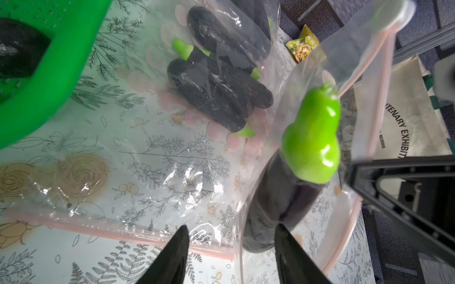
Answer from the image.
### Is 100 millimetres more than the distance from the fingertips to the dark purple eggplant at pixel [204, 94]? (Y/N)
N

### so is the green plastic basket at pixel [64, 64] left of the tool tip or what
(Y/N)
Y

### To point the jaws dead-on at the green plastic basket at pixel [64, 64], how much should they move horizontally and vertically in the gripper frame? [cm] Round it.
10 centimetres to the left / 8 centimetres up

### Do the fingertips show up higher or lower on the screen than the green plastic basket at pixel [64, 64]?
lower

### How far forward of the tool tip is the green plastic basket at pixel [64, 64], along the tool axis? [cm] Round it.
4 centimetres

